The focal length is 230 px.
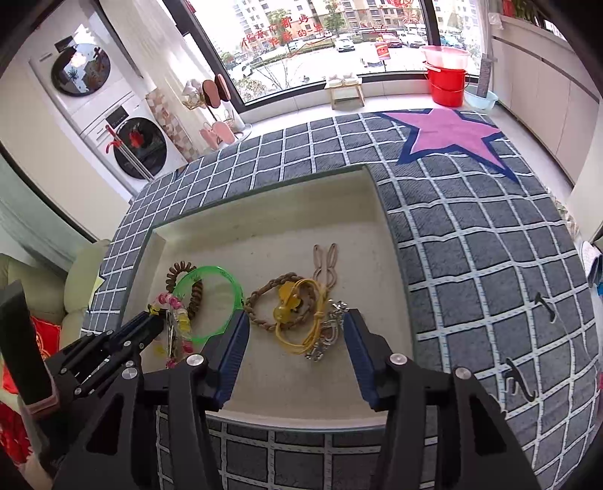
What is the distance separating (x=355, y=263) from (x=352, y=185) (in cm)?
7.8

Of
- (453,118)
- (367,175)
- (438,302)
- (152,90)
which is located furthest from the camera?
(152,90)

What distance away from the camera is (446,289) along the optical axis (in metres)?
0.149

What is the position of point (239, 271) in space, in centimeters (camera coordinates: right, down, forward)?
(-5.5, 1.3, 22.3)

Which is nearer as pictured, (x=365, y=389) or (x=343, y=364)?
(x=365, y=389)

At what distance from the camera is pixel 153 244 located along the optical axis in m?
0.280

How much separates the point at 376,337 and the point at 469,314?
0.104 m

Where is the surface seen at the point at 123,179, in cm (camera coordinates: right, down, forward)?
(-111.3, -50.5, 114.1)

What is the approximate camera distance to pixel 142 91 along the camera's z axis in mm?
1164

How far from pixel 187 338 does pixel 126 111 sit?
1776 mm

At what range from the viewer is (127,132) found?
1.103 m

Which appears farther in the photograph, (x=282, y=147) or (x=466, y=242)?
(x=282, y=147)

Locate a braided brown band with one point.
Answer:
[264,302]

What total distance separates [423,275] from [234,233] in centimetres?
19.4

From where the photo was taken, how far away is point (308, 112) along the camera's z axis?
1599 millimetres

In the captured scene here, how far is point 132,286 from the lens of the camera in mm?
237

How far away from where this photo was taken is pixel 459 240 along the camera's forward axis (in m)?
0.162

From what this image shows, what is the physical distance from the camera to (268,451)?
0.128m
